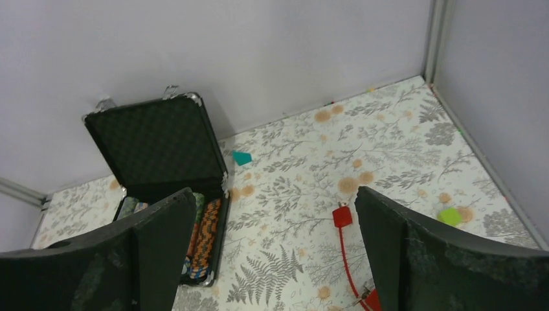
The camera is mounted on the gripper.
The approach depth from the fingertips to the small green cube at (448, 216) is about 143 mm.
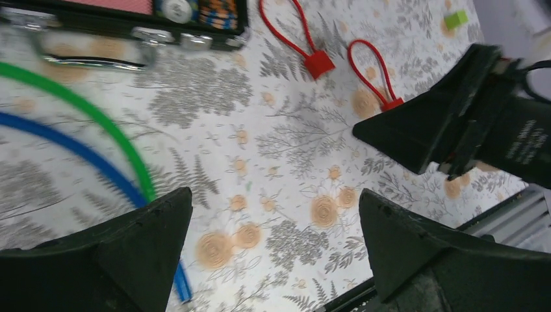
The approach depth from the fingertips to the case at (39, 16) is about 162 mm.
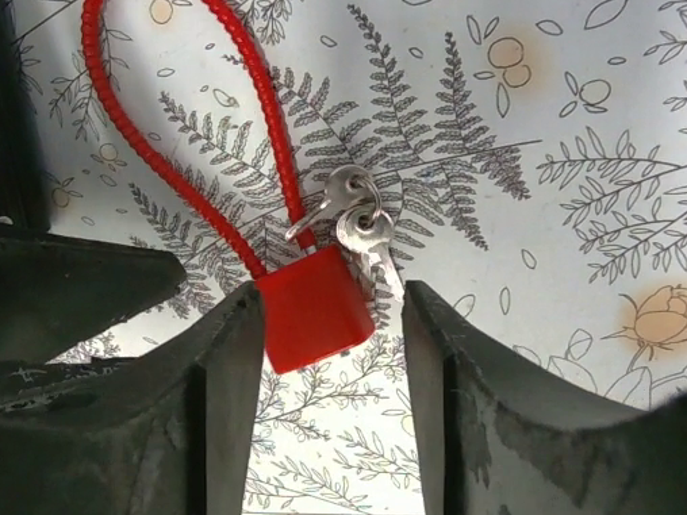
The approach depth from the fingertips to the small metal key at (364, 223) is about 33 mm.
